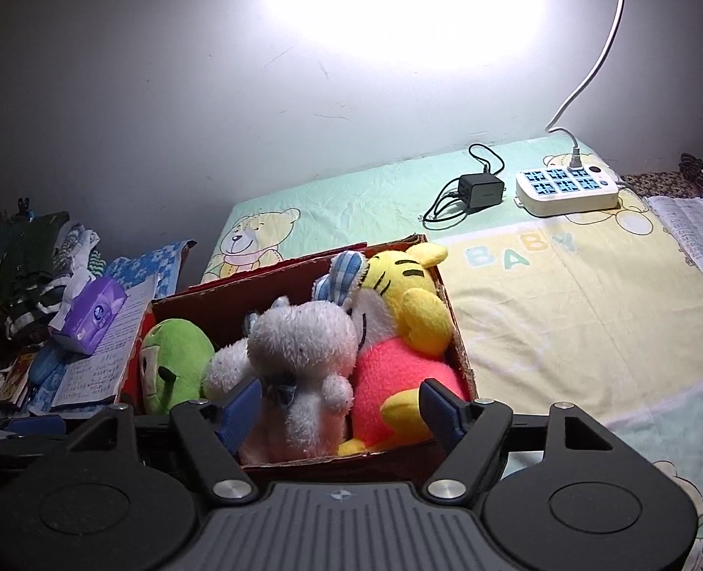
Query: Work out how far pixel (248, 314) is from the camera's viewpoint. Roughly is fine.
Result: Approximately 36 cm.
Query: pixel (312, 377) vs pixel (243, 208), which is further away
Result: Probably pixel (243, 208).
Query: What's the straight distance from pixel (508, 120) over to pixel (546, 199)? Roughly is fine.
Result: Around 28 cm, point to point.
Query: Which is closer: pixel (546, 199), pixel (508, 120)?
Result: Pixel (546, 199) is nearer the lens.
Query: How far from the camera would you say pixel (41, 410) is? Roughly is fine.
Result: Close to 47 cm.
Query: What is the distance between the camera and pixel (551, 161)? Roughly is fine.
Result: Roughly 60 cm from the viewpoint.
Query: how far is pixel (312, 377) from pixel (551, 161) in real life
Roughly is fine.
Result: Best guess: 62 cm.
